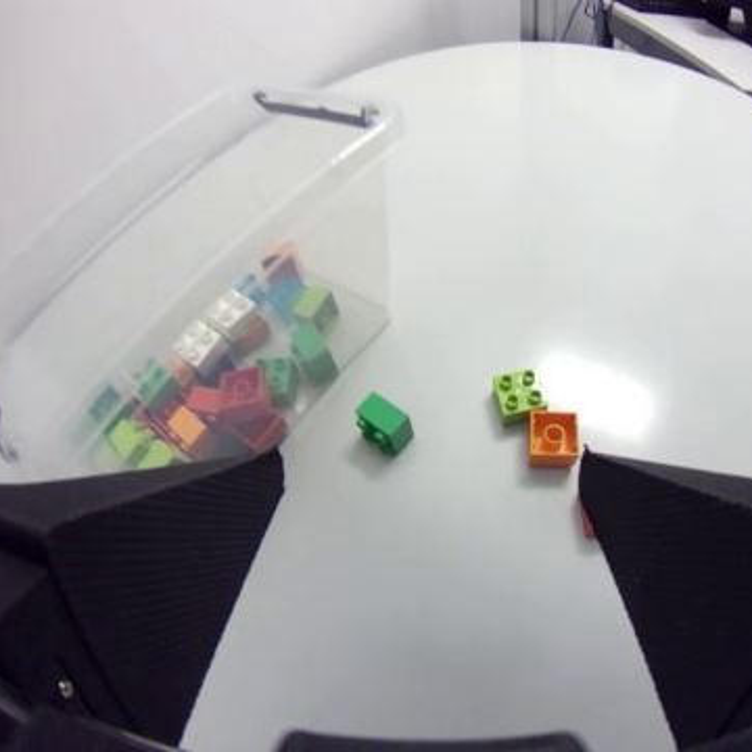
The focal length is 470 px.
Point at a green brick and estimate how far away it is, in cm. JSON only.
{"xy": [387, 425], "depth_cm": 29.9}
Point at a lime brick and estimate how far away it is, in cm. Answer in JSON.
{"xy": [517, 391], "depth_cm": 31.8}
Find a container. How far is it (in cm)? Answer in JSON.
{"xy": [115, 249], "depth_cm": 29.2}
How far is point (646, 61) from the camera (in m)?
0.716
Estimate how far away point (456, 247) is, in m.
0.433
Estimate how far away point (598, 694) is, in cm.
20.9
